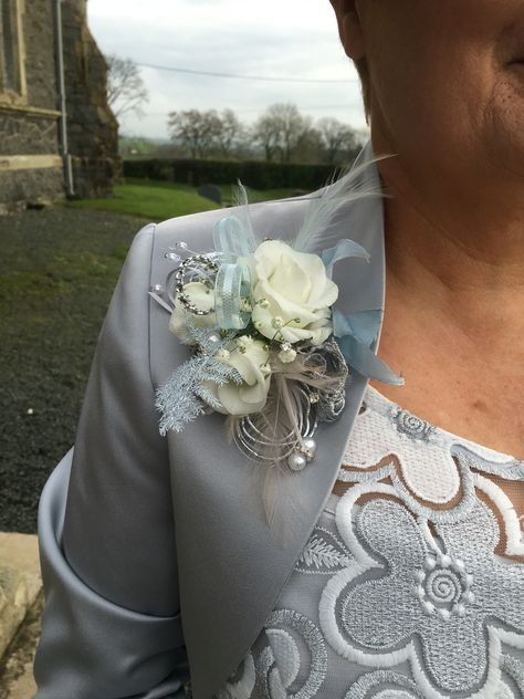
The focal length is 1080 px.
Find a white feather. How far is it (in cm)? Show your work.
Location: (333, 205)
Edge pixels: (295, 249), (380, 156)
Size in pixels = sqrt((380 - 295)^2 + (249 - 156)^2) = 126 px
True size ≈ 8.5 cm
Depth = focal length * true size / size in pixels = 1080 * 8.5 / 126 = 72.9 cm
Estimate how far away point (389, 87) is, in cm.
68.8
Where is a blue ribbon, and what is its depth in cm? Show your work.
Location: (232, 272)
Edge pixels: (232, 216), (232, 329)
Size in pixels = 329 - 216 = 113 px
True size ≈ 7.1 cm
Depth = focal length * true size / size in pixels = 1080 * 7.1 / 113 = 67.9 cm
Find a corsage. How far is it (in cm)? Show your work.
Location: (268, 331)
Edge pixels: (243, 452), (349, 171)
Size in pixels = sqrt((349 - 243)^2 + (452 - 171)^2) = 300 px
True size ≈ 19.0 cm
Depth = focal length * true size / size in pixels = 1080 * 19.0 / 300 = 68.4 cm
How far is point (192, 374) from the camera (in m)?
0.679
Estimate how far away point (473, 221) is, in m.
0.715
